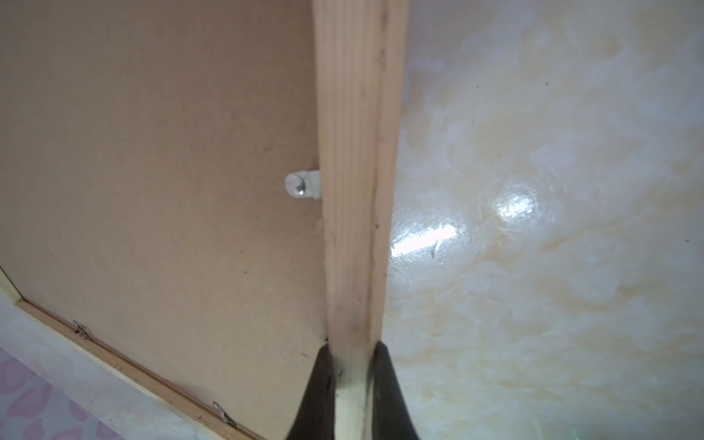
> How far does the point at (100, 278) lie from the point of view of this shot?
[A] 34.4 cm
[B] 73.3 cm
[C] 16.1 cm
C
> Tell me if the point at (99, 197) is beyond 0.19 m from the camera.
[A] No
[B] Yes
A
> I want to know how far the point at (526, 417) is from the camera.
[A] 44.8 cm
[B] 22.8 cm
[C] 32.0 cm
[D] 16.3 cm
B
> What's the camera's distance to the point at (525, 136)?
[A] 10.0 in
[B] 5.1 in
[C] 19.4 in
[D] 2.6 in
B
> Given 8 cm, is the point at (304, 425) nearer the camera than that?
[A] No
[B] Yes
B
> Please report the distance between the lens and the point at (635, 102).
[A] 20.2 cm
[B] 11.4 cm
B
